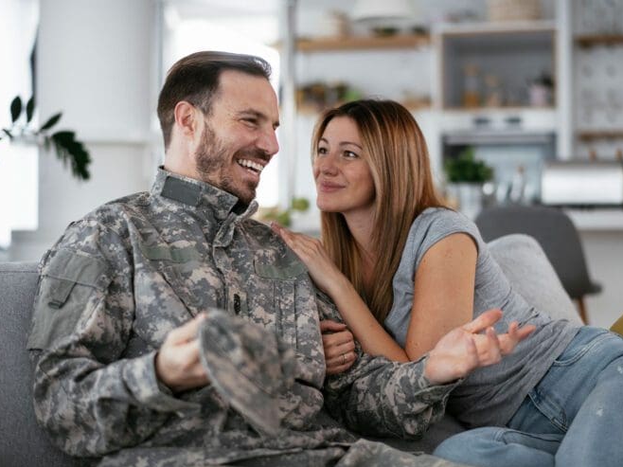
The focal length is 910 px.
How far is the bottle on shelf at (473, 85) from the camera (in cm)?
808.6
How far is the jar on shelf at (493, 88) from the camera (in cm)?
803.1
